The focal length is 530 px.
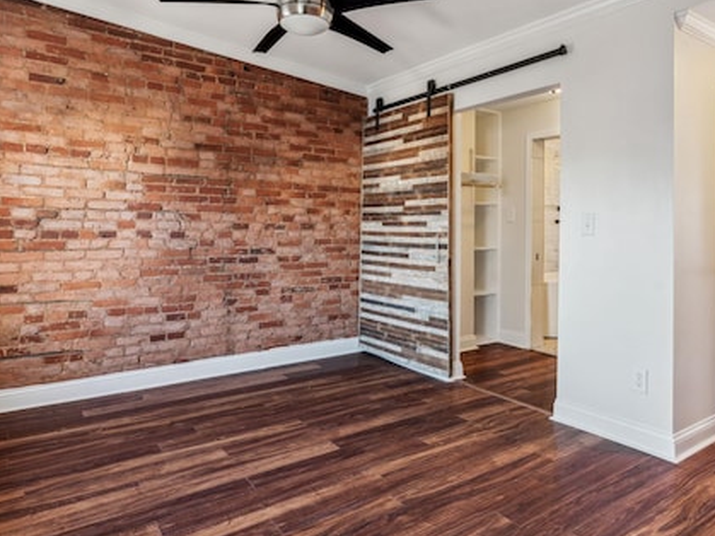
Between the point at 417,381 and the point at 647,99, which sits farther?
the point at 417,381

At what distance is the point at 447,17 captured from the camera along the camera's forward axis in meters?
3.36

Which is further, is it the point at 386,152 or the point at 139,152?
the point at 386,152

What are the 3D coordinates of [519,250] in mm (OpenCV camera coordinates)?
(1671, -188, 5251)

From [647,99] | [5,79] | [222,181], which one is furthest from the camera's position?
[222,181]

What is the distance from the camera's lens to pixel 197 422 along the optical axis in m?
3.46

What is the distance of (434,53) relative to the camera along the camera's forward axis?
4018mm

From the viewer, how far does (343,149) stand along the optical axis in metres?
5.00

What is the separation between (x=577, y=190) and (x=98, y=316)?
3433 millimetres

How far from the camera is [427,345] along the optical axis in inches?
173

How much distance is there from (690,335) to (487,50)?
2346mm

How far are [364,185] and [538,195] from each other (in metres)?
1.80

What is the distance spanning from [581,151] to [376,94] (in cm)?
247

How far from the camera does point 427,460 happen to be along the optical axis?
2793 millimetres

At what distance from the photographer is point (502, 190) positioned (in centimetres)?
536

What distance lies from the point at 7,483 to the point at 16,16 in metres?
2.92

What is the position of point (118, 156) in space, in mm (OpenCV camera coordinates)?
(-1732, -829, 3990)

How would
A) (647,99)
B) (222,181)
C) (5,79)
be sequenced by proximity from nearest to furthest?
(647,99) < (5,79) < (222,181)

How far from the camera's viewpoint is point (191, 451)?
3.01 meters

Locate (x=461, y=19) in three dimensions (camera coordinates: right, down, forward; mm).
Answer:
(697, -1660, 3357)

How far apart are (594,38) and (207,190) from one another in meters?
3.05

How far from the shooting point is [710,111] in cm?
277
